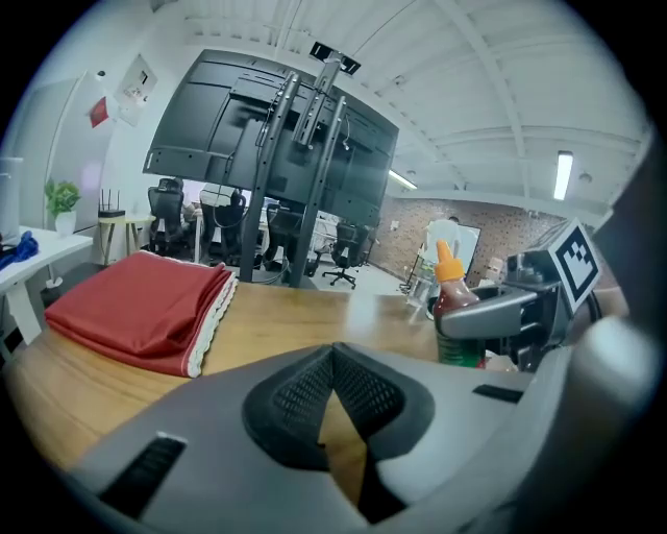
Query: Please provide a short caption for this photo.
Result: Robot grippers at a wooden table in an office
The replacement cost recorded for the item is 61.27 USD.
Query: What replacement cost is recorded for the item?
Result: 61.27 USD
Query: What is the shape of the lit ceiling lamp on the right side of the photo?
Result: The lamp is a long, narrow rectangle.
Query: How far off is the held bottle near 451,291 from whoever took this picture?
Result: 14.6 centimeters from the camera.
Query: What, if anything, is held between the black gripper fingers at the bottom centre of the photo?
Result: Nothing is held between those fingers.
